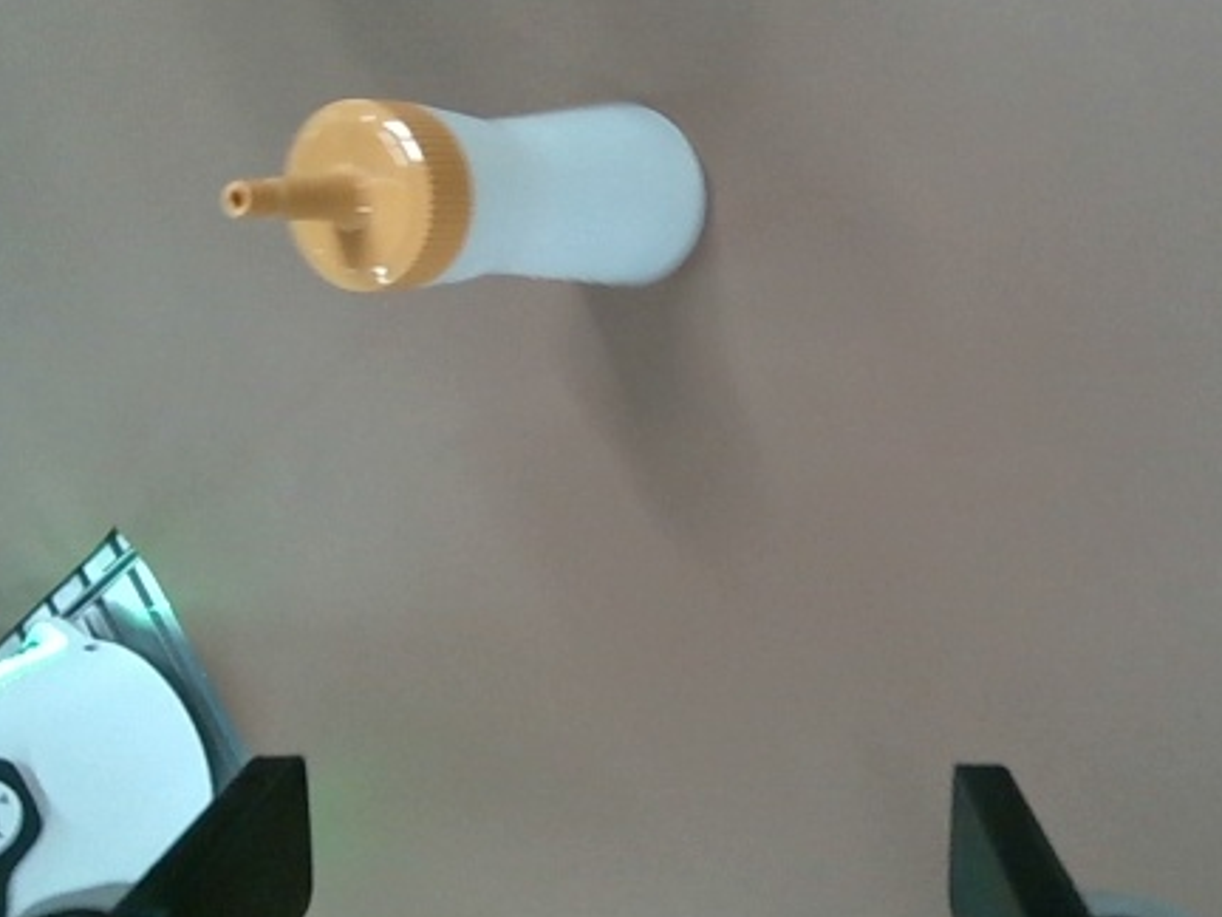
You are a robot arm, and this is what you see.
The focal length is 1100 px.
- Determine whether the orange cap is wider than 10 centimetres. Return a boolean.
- false
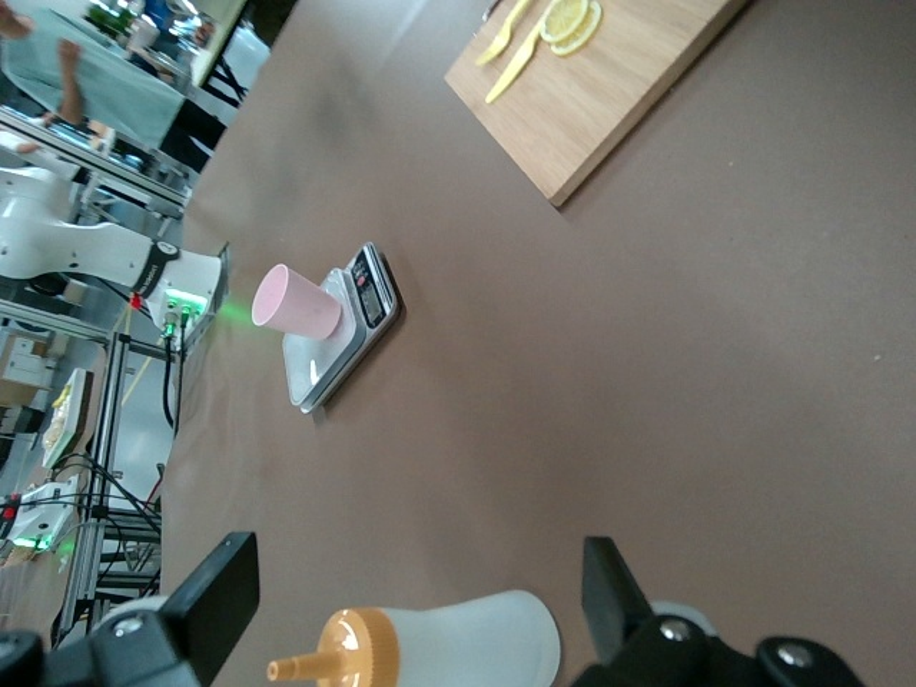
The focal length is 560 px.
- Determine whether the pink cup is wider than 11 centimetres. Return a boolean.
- false
